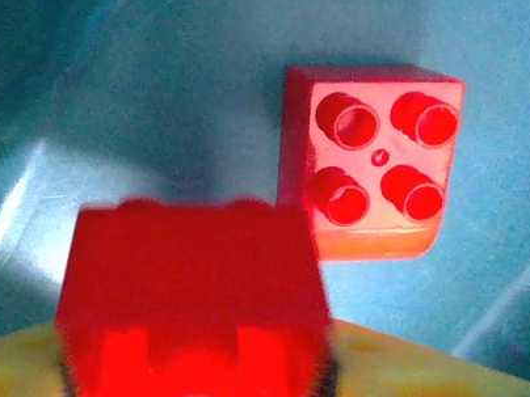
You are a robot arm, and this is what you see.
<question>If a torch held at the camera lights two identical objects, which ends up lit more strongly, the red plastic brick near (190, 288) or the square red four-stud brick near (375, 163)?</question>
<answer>the red plastic brick</answer>
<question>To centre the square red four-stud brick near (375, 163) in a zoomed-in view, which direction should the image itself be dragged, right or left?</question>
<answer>left</answer>
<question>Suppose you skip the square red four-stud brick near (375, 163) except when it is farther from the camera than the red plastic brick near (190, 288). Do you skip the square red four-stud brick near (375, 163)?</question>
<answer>no</answer>
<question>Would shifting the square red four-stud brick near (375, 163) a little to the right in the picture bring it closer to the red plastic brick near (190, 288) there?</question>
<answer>no</answer>
